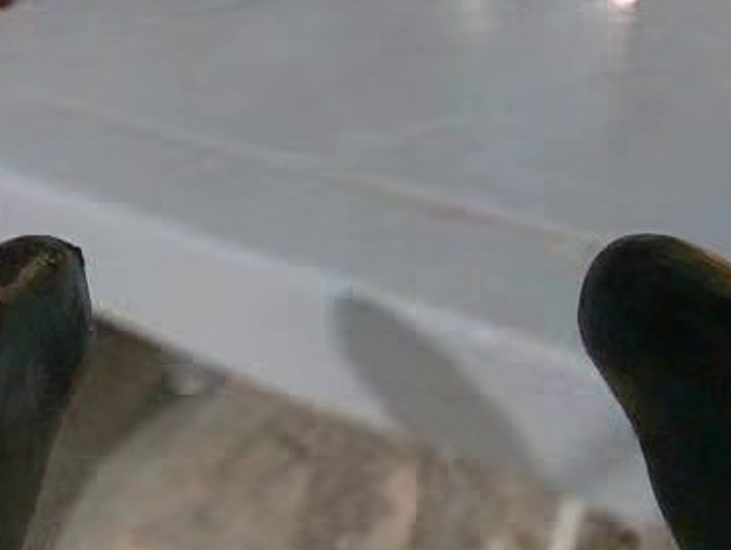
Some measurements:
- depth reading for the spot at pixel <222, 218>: 190 millimeters
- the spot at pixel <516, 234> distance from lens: 181 millimeters
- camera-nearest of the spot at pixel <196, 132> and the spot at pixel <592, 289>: The spot at pixel <592, 289>
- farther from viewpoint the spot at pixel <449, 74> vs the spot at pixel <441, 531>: The spot at pixel <441, 531>
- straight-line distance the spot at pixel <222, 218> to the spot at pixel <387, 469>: 900 millimeters
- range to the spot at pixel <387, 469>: 1050 millimeters
